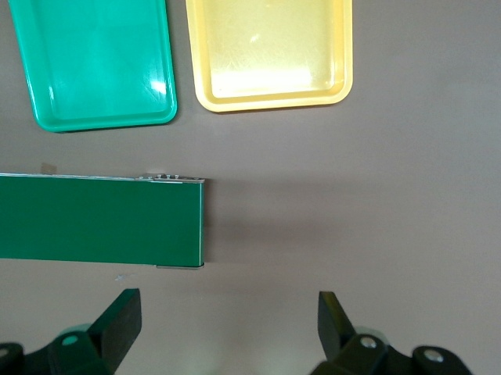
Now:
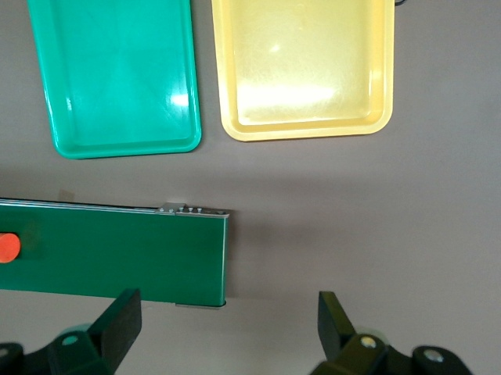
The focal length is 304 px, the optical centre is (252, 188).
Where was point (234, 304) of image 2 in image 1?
[212, 267]
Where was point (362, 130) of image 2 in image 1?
[326, 100]
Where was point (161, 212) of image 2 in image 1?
[140, 179]
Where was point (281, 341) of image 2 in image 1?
[257, 302]
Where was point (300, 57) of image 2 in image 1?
[268, 33]
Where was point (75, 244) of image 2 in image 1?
[59, 212]
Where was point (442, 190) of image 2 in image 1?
[400, 156]
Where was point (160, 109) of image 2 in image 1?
[137, 83]
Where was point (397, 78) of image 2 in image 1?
[357, 52]
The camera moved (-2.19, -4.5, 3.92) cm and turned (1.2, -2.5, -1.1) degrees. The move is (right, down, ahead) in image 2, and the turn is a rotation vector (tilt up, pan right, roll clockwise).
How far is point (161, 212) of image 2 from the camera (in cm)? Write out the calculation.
Same point in image 1: (140, 179)
Lens distortion: small
Corrected for the turn = (140, 179) rotated by (-1.2, 2.5, 1.1) degrees = (155, 183)
Parallax in y = 183 - 212 = -29 px
Pixels from centre = 183 - 188 = -5 px
Depth = (focal length * move down - pixels from centre * move ahead) / parallax = (304 * (-4.5) - (-5) * 3.92) / (-29) = (-1368 - (-19.6)) / (-29) = -1348.4 / (-29) = 46.5 cm
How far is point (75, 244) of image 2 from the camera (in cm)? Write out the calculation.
Same point in image 1: (59, 212)
Lens distortion: small
Corrected for the turn = (59, 212) rotated by (-1.2, 2.5, 1.1) degrees = (76, 214)
Parallax in y = 214 - 244 = -30 px
Pixels from centre = 214 - 188 = 26 px
Depth = (focal length * move down - pixels from centre * move ahead) / parallax = (304 * (-4.5) - 26 * 3.92) / (-30) = (-1368 - 101.92) / (-30) = -1469.92 / (-30) = 49.0 cm
